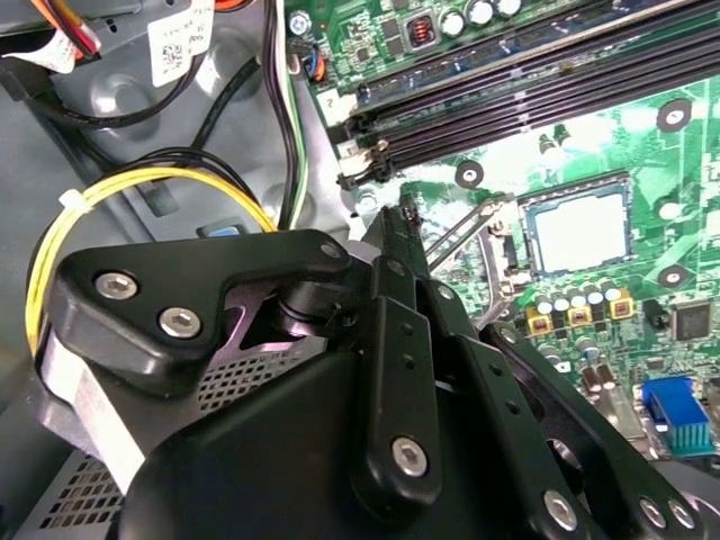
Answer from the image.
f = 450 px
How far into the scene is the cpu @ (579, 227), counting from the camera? 18.3 centimetres
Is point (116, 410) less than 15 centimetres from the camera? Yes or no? Yes
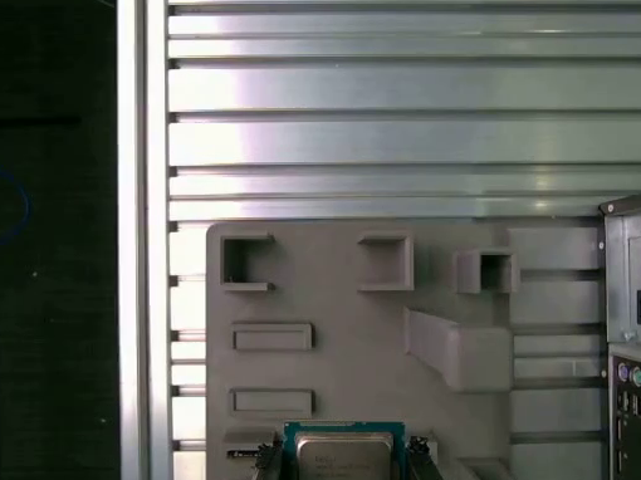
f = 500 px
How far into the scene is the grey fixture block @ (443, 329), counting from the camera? 23.1 centimetres
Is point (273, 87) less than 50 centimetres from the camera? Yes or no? Yes
